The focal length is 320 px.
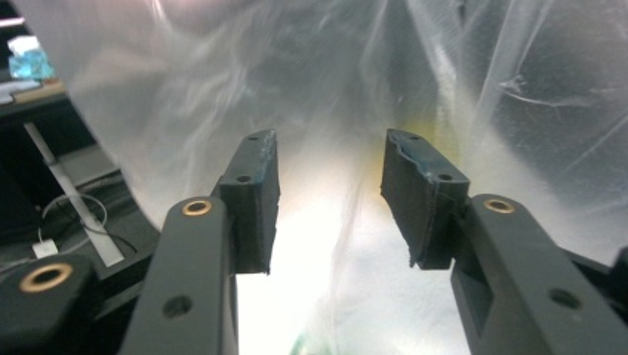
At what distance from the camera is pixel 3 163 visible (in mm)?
1209

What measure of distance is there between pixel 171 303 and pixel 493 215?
0.236 ft

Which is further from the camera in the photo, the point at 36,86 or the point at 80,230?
the point at 80,230

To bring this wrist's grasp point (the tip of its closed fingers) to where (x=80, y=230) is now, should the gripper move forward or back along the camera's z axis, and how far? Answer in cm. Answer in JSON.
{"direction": "forward", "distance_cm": 132.3}

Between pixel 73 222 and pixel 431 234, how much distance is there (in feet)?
5.789

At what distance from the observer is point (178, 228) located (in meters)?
0.072

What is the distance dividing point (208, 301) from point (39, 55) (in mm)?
1259

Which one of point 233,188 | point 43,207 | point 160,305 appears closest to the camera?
point 160,305

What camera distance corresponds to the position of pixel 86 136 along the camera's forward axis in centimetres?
136.8

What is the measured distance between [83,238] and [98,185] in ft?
0.802

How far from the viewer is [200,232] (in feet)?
0.234

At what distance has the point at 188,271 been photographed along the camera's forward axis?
6.1 cm

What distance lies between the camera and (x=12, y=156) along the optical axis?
1.214 m

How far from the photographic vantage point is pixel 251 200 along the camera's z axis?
0.271 ft

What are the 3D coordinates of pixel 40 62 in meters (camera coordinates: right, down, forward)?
(-0.816, -0.344, 0.951)

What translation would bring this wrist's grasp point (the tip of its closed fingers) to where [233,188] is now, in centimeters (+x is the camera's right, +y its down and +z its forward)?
(-2.5, 0.7, -2.6)

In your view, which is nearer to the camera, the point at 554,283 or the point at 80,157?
the point at 554,283

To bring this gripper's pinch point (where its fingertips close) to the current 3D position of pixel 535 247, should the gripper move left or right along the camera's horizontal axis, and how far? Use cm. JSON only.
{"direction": "right", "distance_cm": 4.1}

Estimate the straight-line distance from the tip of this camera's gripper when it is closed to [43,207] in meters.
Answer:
1.694

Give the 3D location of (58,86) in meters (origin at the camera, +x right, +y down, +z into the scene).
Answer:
(-0.738, -0.264, 0.920)

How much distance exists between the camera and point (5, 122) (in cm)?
72.8

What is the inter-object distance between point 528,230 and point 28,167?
5.457 ft

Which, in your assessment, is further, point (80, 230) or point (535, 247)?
point (80, 230)

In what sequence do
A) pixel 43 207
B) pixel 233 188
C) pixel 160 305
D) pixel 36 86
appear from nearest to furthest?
pixel 160 305 < pixel 233 188 < pixel 36 86 < pixel 43 207

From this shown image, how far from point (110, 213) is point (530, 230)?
1.769m

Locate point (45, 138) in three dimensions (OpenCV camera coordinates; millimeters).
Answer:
(-1054, -156, 1248)

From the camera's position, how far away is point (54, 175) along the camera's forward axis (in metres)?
1.306
